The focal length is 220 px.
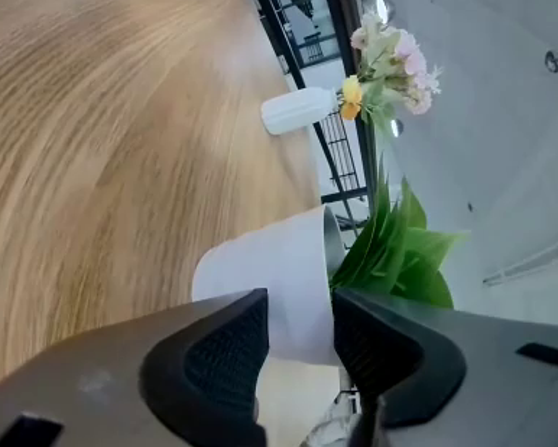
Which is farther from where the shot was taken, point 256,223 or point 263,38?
point 263,38

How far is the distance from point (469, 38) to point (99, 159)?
438.4 centimetres

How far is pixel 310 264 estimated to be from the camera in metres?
0.108

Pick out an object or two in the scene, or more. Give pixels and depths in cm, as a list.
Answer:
- white pot (273,284): 11.4 cm

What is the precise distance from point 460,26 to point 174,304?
14.820ft

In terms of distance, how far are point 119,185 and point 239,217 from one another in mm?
129

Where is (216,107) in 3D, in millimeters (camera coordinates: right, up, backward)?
(-68, 119, -205)

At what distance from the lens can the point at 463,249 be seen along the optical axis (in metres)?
3.990

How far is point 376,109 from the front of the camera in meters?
0.297

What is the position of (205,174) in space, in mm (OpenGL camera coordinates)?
(-63, 41, -181)

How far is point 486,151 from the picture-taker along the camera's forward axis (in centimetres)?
270.2

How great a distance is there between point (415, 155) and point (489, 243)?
109.96 inches

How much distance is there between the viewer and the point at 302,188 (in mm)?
512

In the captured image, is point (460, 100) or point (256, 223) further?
point (460, 100)

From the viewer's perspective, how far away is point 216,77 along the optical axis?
8.20 inches

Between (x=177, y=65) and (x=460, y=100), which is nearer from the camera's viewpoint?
(x=177, y=65)

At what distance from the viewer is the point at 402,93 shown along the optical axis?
0.910 ft

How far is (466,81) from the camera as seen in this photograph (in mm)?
2460
